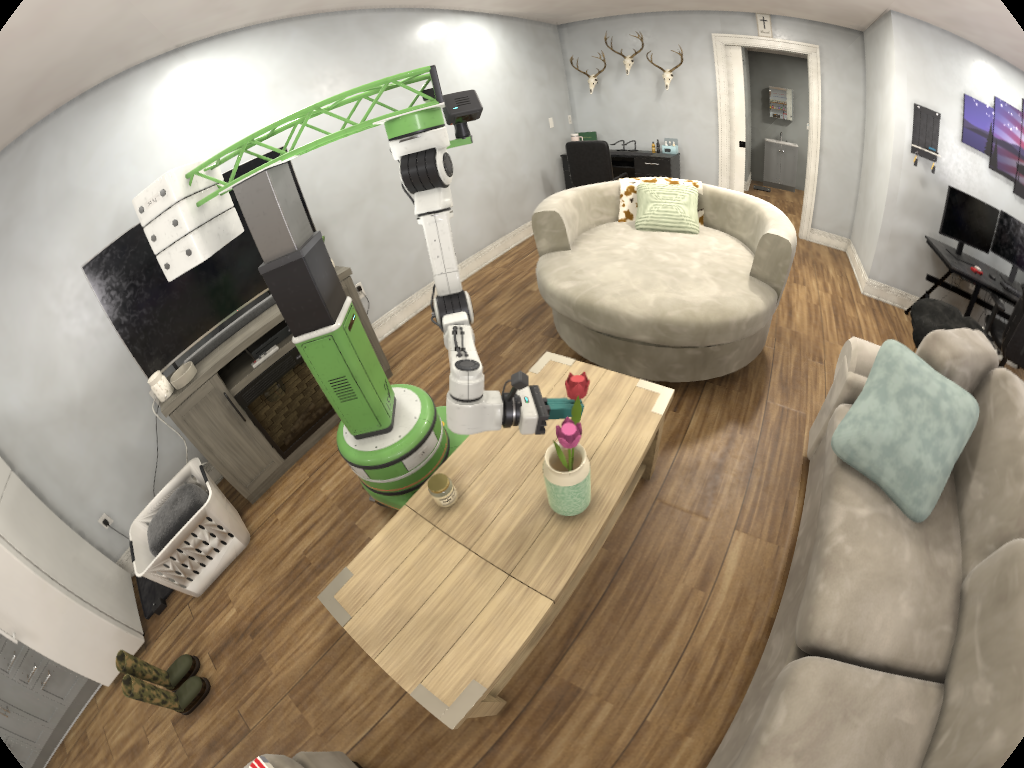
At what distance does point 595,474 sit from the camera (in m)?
1.01

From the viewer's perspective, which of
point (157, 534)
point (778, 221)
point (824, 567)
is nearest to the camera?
point (824, 567)

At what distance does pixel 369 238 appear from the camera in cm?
234.9

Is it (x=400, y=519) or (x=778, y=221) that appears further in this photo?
(x=778, y=221)

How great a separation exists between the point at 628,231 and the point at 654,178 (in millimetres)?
541

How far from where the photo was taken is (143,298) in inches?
44.01

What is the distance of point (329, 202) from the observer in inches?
79.04

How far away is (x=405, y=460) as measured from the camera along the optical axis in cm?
118.8

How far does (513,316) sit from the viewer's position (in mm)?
2597

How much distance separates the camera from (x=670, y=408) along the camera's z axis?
172.6cm

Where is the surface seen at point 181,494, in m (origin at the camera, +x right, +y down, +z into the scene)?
(-1.644, 0.550, 1.295)

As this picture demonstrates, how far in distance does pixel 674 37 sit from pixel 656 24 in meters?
0.24

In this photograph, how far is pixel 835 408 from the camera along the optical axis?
1027 millimetres

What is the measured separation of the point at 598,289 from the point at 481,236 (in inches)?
76.72

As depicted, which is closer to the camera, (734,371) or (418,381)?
(734,371)

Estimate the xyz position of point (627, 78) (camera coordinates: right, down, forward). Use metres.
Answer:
(1.278, -3.380, 3.042)

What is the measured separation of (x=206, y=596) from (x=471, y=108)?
7.789 feet

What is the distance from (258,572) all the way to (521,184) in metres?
3.84

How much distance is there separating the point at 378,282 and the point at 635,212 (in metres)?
1.89

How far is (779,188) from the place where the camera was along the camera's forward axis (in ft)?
15.09

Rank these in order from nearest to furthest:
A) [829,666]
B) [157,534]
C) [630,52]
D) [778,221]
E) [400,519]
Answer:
[829,666]
[400,519]
[157,534]
[778,221]
[630,52]

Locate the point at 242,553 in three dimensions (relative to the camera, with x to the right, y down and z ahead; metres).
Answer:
(-1.388, 0.873, 1.443)

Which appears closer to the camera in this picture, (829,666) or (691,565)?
(829,666)
